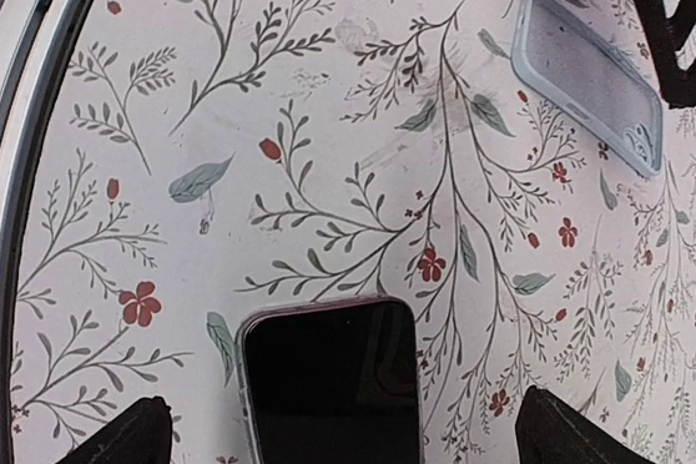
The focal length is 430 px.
which is closer to the gripper fingertips, the floral table cloth near (294, 119) or the pale blue-grey case near (564, 60)?
The floral table cloth.
Given the location of the floral table cloth near (294, 119), what camera-frame translation (left/right, up/down, forward/back) would bring the phone near (328, 381) to it?
Left by 1.5 centimetres, then up by 10.8 centimetres, then forward by 2.6 centimetres.
